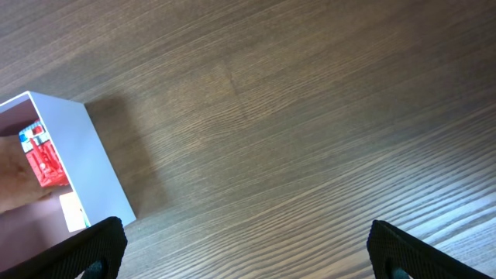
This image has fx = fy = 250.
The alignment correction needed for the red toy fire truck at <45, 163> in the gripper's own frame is 0.244 m to the left and 0.082 m down.
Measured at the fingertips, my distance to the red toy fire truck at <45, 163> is 0.319 m.
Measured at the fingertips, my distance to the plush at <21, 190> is 0.355 m.
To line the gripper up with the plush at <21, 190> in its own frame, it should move 0.281 m to the left and 0.117 m down.
